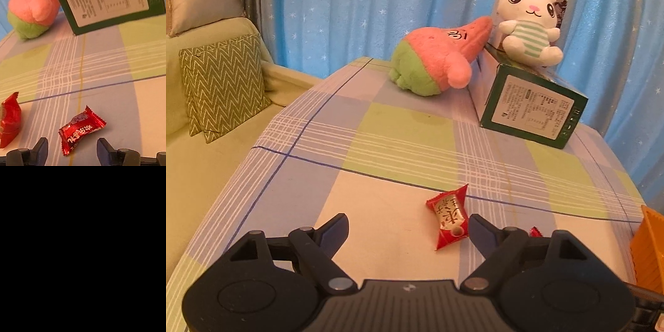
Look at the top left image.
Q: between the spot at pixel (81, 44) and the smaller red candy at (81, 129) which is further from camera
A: The spot at pixel (81, 44)
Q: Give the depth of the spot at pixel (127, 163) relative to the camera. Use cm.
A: 7.8cm
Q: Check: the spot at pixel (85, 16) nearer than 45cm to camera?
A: Yes
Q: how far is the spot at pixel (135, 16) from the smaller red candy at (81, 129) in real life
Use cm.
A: 26.5cm
